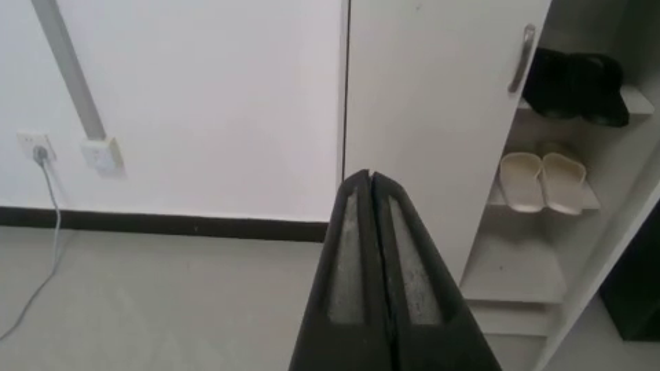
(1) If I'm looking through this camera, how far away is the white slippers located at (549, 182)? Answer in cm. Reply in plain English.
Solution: 78.3 cm from the camera.
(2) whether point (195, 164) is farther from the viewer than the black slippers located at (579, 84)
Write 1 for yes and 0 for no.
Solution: 1
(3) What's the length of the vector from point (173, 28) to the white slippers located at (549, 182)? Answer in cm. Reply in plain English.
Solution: Estimated: 69.9 cm.
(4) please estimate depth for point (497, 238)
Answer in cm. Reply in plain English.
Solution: Roughly 95.1 cm from the viewpoint.
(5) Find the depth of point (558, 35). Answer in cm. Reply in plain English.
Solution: The camera is 76.7 cm from point (558, 35).
